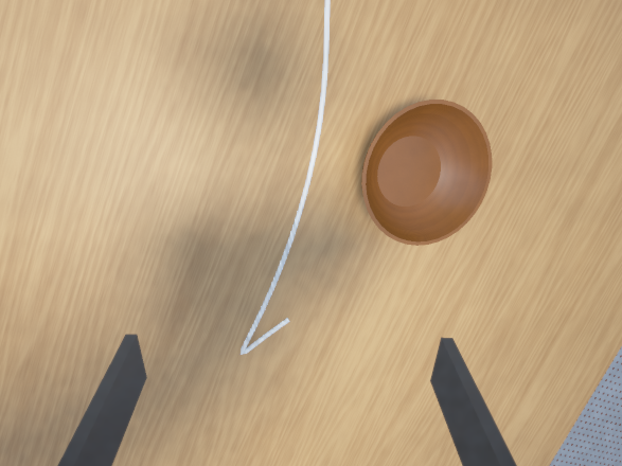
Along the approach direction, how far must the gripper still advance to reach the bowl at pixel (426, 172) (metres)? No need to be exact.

Close to 0.25 m.

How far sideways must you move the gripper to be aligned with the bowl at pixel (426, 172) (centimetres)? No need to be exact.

12 cm to the right.

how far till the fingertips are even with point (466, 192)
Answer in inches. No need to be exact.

Approximately 9 in.

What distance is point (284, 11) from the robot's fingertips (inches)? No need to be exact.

Roughly 10 in.

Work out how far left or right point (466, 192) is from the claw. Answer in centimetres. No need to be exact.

Roughly 15 cm to the right for point (466, 192).

